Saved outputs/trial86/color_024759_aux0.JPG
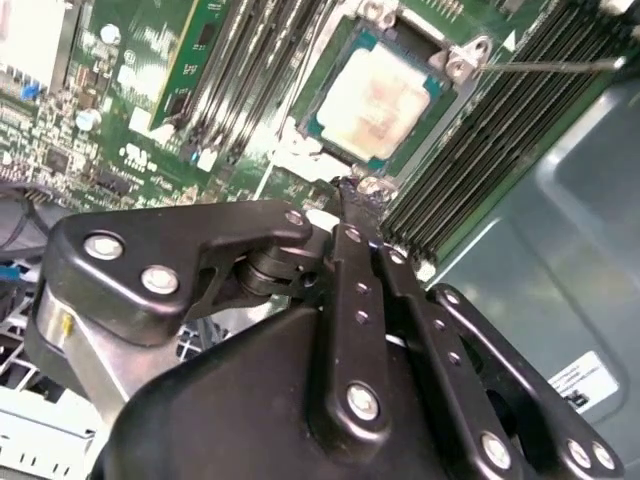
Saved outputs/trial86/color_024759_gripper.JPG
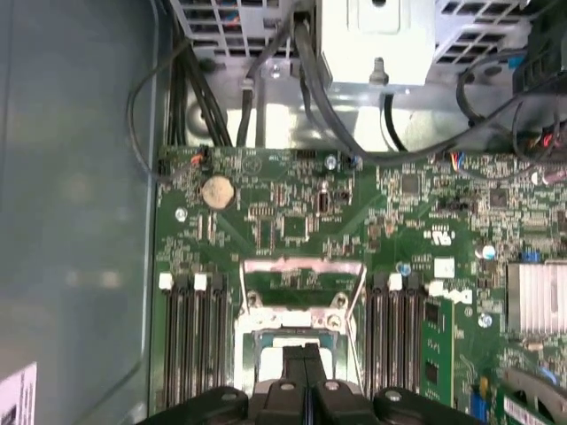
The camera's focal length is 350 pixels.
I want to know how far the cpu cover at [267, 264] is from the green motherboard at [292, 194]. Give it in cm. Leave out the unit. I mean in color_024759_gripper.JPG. 5
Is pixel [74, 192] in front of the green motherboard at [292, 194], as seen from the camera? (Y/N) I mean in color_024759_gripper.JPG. Y.
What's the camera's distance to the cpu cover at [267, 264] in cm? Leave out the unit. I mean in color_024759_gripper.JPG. 22
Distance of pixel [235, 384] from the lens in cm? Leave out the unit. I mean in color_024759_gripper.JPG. 22
